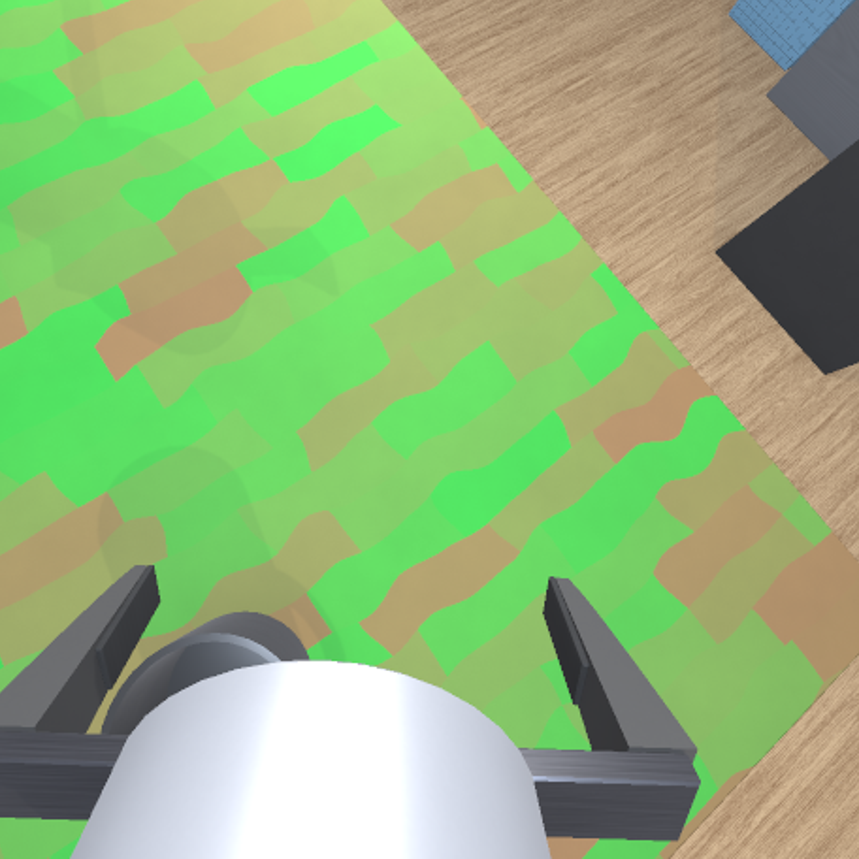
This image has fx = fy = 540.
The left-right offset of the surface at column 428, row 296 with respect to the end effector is 3.2 centimetres to the right.
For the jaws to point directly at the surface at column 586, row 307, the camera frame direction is up.
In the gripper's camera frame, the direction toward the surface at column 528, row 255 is up.
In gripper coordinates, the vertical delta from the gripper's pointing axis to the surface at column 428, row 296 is 3.8 centimetres up.
